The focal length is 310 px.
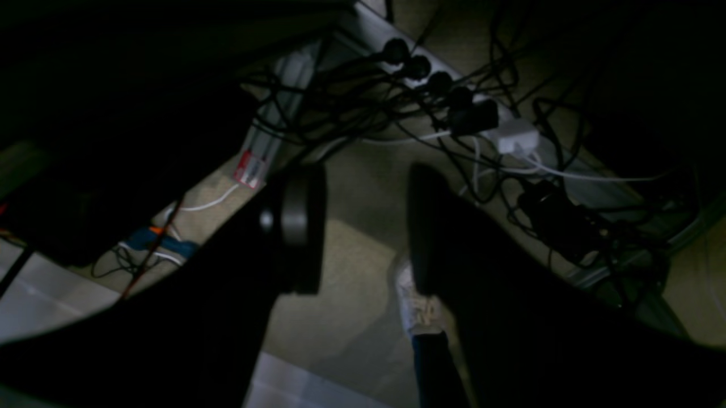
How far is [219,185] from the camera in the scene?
77.3 cm

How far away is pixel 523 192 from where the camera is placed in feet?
2.210

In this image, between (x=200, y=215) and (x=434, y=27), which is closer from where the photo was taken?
(x=434, y=27)

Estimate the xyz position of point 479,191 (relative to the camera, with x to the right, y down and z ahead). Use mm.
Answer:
(265, -30, 715)

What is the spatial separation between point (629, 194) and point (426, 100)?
0.455 m

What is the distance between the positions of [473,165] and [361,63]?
327 millimetres

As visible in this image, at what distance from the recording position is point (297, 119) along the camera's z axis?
26.71 inches

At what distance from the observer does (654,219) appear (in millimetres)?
642

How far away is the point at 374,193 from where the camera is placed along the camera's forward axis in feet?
2.551

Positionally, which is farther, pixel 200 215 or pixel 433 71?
pixel 200 215

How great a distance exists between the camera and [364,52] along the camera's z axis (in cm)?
57.6

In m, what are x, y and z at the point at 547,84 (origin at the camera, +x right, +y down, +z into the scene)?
(0.337, -0.221, 0.568)

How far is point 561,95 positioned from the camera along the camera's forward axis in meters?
0.576

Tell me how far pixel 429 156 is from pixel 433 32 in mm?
253

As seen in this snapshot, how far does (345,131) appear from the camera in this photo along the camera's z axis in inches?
27.17

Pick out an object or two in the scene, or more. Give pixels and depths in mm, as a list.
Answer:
- power strip (428,60): 560 mm

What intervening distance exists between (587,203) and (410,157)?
384 mm
